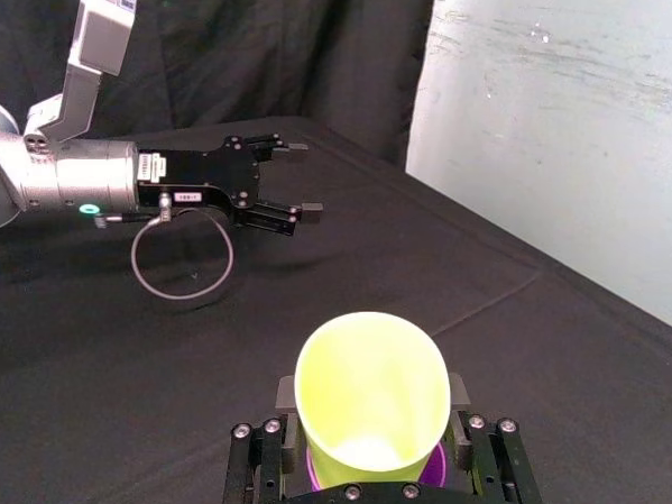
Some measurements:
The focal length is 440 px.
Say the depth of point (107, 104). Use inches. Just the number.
27.5
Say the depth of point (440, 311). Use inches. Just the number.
16.2
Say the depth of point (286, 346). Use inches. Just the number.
14.3
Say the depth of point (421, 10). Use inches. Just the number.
30.1
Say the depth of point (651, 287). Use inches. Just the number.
25.9
